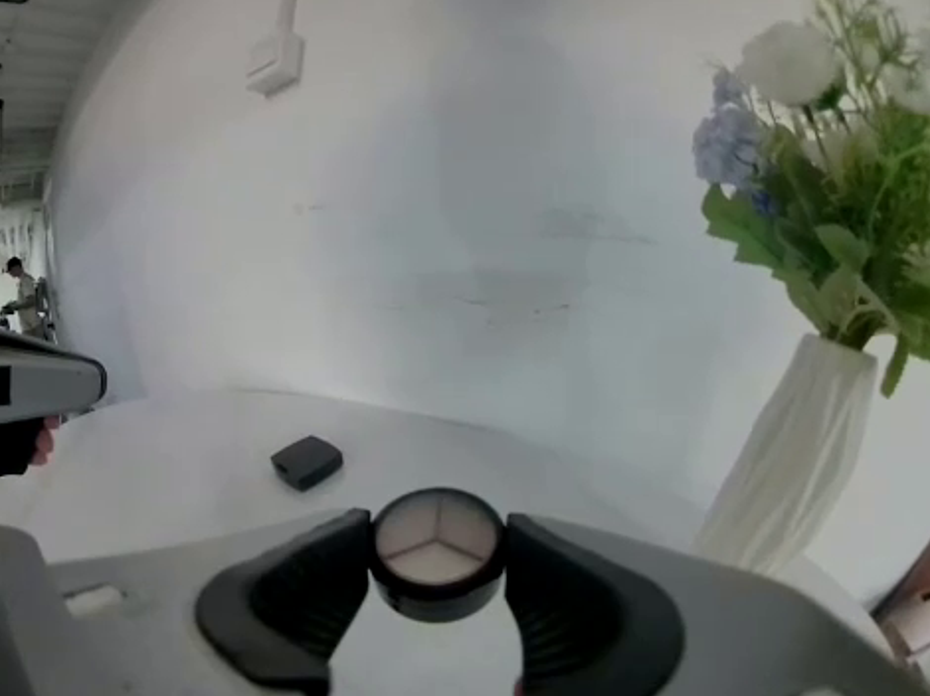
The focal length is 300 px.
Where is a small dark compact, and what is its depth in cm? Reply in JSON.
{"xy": [307, 461], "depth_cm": 31.3}
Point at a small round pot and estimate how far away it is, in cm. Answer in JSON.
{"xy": [436, 548], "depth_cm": 9.2}
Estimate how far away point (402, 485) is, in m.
0.312
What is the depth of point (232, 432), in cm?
39.7
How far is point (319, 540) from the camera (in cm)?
7.2
